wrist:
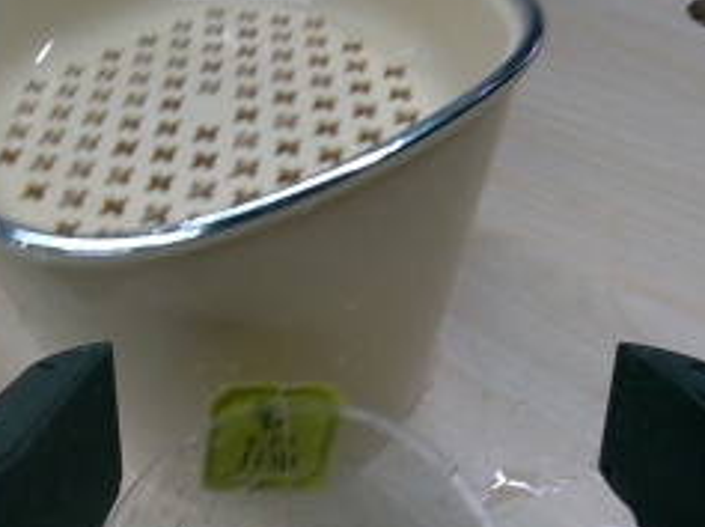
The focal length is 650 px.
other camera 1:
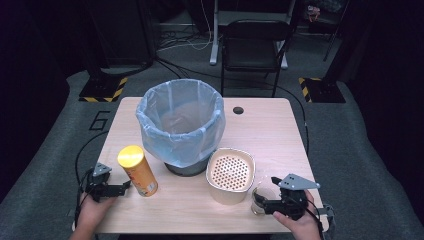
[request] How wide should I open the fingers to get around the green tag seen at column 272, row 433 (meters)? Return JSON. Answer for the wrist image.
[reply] {"answer_m": 0.026}
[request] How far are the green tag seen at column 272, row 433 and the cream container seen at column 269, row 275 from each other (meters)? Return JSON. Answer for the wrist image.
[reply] {"answer_m": 0.032}
